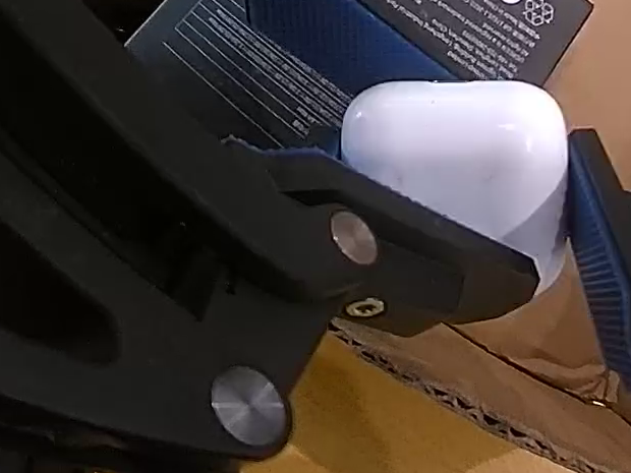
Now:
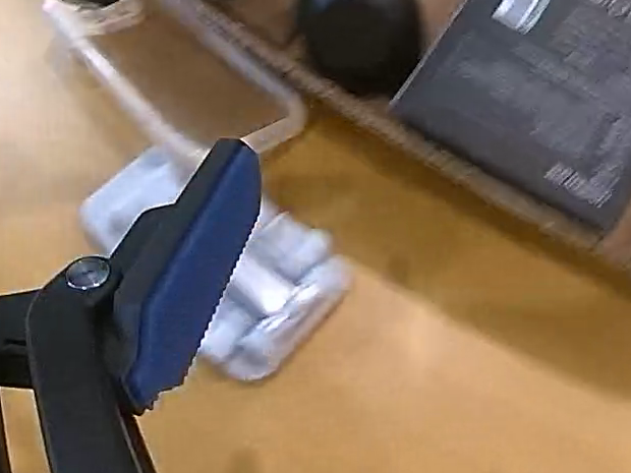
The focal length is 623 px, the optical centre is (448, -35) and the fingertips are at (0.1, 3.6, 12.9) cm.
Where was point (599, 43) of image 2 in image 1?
out of view
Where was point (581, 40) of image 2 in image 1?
out of view
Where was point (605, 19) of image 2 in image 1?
out of view
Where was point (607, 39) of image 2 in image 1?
out of view
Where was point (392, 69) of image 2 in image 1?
[149, 4]
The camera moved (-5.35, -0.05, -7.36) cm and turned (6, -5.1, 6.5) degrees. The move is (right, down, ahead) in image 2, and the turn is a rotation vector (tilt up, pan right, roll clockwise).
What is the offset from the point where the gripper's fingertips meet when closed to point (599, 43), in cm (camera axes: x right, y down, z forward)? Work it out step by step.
Same point in image 1: out of view, so can't triangulate
Estimated depth ≈ 24.5 cm
Right of the camera ≈ 6.1 cm
Down from the camera ≈ 3.1 cm
Offset = (right, down, depth) - fingertips = (6.1, 3.1, 24.5) - (0.1, 3.6, 12.9) = (6.0, -0.5, 11.6) cm
If I closed now, would that point be between the fingertips? no
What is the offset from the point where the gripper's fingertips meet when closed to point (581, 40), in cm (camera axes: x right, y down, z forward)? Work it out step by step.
Same point in image 1: out of view, so can't triangulate
Estimated depth ≈ 24.7 cm
Right of the camera = (x - centre x) × depth / focal length = (581 - 448) × 24.7 / 623 = 5.3 cm
Down from the camera = (y - centre y) × depth / focal length = (40 - (-35)) × 24.7 / 623 = 3.0 cm
Offset = (right, down, depth) - fingertips = (5.3, 3.0, 24.7) - (0.1, 3.6, 12.9) = (5.2, -0.6, 11.8) cm
If I closed now, would that point be between the fingertips? no
